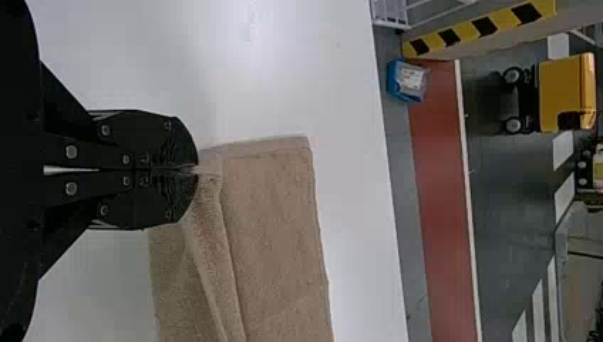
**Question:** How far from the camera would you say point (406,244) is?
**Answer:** roughly 206.6 cm

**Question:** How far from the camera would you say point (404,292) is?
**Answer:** roughly 204.9 cm

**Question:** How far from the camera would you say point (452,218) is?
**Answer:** roughly 257.6 cm

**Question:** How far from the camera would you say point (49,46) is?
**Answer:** roughly 24.3 cm

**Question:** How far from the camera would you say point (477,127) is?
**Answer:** roughly 296.2 cm

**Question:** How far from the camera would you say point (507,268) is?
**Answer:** roughly 352.2 cm

